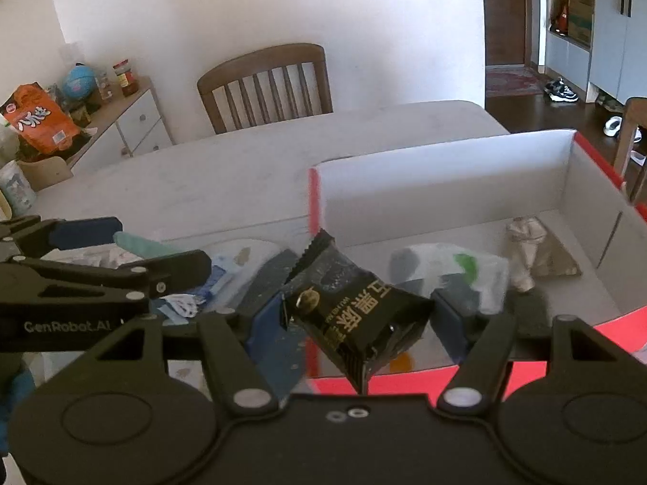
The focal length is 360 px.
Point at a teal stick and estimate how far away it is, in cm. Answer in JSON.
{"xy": [142, 244], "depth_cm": 17.7}
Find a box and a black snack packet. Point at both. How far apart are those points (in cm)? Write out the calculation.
Box: pixel (479, 196), depth ≈ 35.9 cm
Black snack packet: pixel (352, 310), depth ≈ 12.2 cm
Gap across the image ≈ 13.8 cm
Depth gap = 35.9 − 12.2 = 23.7 cm
Distance = √(gap across the image² + depth gap²) = √(13.8² + 23.7²) = 27.4 cm
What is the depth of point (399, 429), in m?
0.05
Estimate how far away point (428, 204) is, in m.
0.36
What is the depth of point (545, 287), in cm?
30.4
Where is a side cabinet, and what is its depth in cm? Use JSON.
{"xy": [123, 124], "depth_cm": 95.8}
